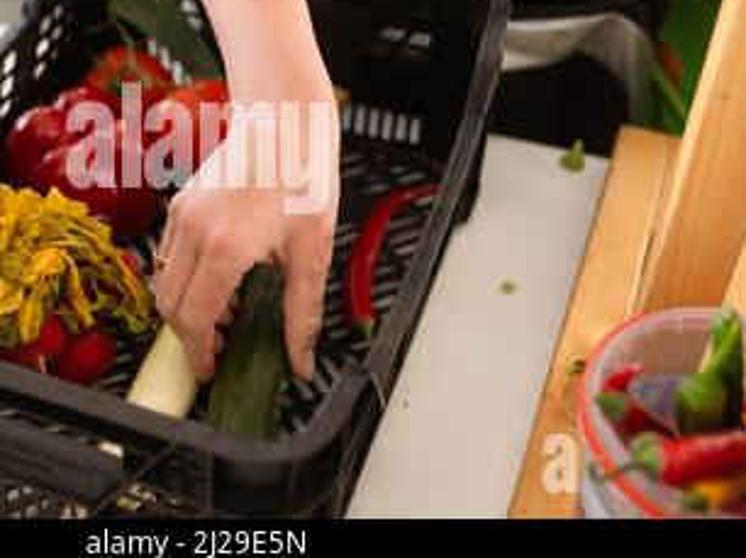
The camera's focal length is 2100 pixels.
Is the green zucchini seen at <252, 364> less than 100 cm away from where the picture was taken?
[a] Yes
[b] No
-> [b] No
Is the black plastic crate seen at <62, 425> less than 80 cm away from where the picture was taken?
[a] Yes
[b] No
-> [b] No
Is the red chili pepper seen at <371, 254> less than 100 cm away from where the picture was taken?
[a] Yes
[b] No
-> [b] No
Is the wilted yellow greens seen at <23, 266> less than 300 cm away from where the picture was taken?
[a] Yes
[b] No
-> [a] Yes
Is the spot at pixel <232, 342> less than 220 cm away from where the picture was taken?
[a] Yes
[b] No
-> [a] Yes
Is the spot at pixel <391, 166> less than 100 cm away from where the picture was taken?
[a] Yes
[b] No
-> [b] No
